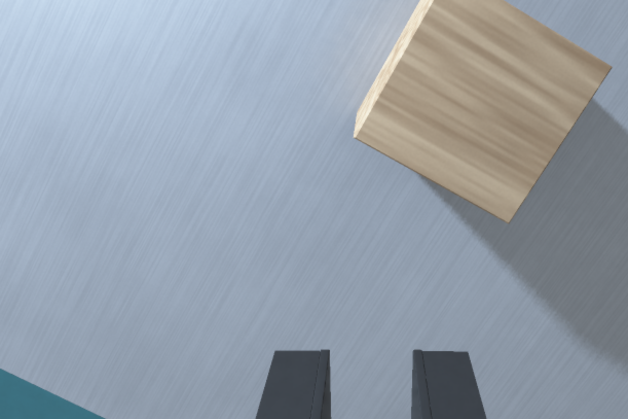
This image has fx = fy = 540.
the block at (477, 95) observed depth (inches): 6.6
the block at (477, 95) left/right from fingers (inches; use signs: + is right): 1.3
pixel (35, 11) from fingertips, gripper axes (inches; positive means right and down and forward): -5.3, -2.7, 5.5
